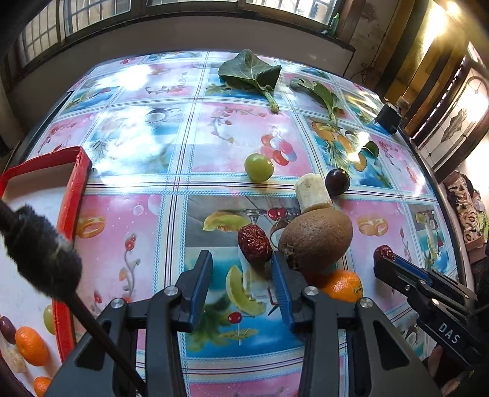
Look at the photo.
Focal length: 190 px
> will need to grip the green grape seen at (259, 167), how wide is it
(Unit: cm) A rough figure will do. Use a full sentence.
A gripper closing on the green grape seen at (259, 167) needs an opening of about 2 cm.
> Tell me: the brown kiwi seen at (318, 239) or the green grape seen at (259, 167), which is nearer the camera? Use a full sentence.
When the brown kiwi seen at (318, 239) and the green grape seen at (259, 167) are compared by distance to the camera, the closer is the brown kiwi.
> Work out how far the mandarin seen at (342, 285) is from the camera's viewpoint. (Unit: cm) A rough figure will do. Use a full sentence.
The depth of the mandarin seen at (342, 285) is 10 cm.
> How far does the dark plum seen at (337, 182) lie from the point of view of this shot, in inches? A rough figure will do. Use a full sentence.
The dark plum seen at (337, 182) has a depth from the camera of 6 in.
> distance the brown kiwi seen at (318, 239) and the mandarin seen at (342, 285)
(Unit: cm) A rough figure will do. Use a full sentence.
Taking depth into account, the brown kiwi seen at (318, 239) and the mandarin seen at (342, 285) are 4 cm apart.
